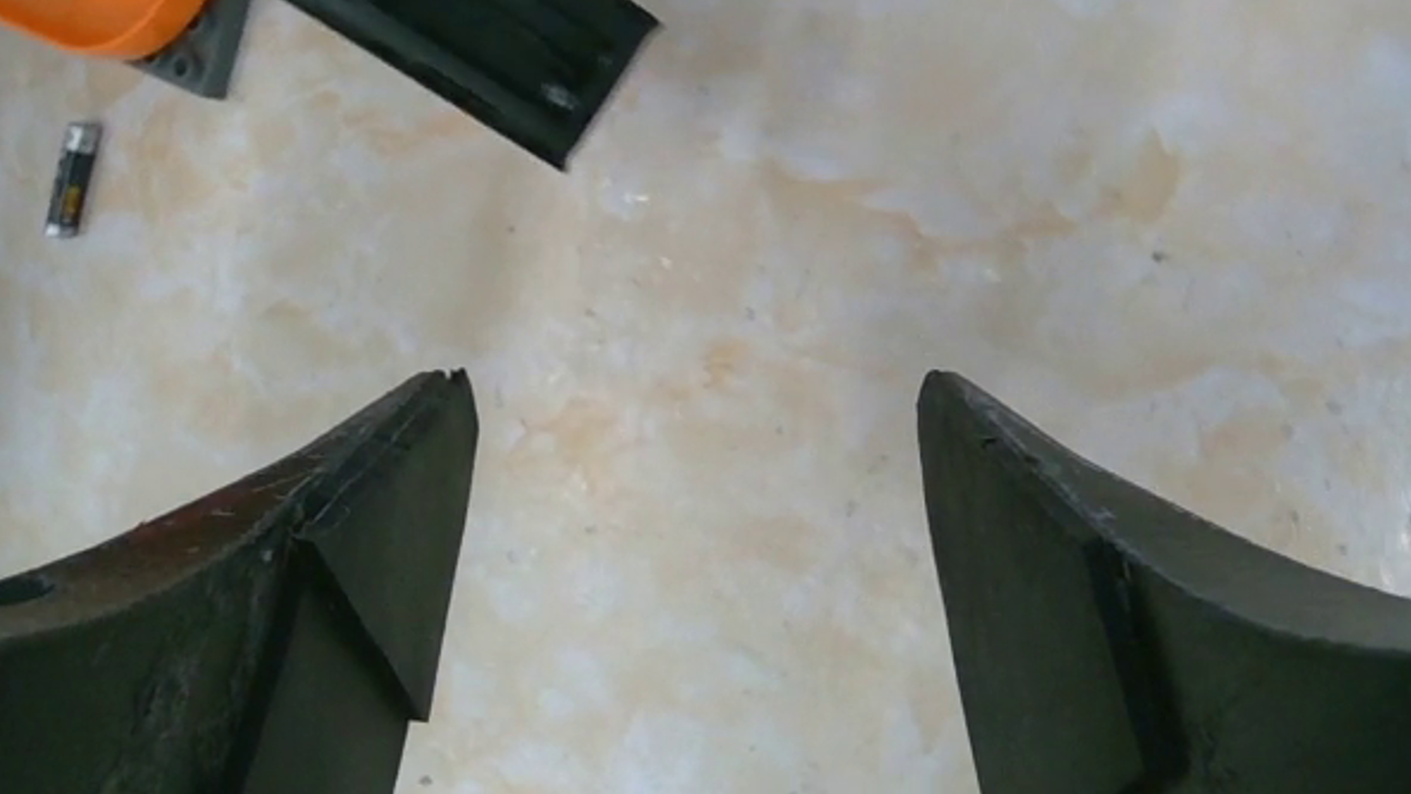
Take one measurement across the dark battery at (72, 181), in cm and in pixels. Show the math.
Real size ≈ 4.4 cm
Edges: (60, 238), (85, 121)
Size in the image = √((85 - 60)² + (238 - 121)²) = 120 px
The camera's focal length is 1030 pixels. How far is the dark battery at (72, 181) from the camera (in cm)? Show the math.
Distance = focal length · real size / size in the image = 1030 · 4.4 / 120 = 37.8 cm
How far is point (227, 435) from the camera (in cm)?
34.7
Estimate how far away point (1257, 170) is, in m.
0.223
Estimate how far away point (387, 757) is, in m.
0.110
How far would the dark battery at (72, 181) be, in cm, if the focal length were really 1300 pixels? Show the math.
Distance = focal length · real size / size in the image = 1300 · 4.4 / 120 = 47.7 cm
